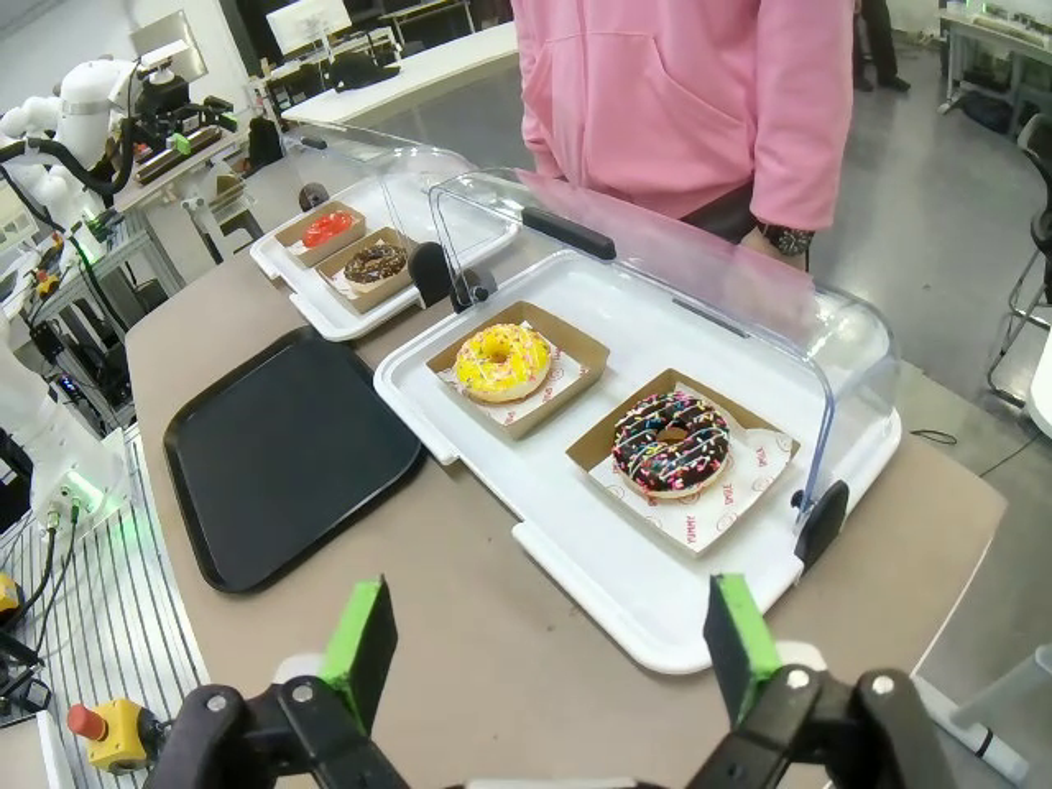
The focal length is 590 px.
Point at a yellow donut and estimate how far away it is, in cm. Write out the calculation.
Location: (505, 360)
Endpoints: (456, 363), (549, 363)
Size in pixels = 549 − 456 = 93 px
True size ≈ 9.2 cm
Distance from the camera = focal length × true size ÷ size in pixels = 590 × 9.2 ÷ 93 = 58.4 cm
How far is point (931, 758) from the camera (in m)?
0.064
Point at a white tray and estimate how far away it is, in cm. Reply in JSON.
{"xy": [645, 590], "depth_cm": 39.3}
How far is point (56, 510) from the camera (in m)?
0.762
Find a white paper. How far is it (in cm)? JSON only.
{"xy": [696, 518], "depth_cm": 43.2}
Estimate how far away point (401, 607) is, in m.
0.439
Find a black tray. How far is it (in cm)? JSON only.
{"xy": [280, 452], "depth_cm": 60.1}
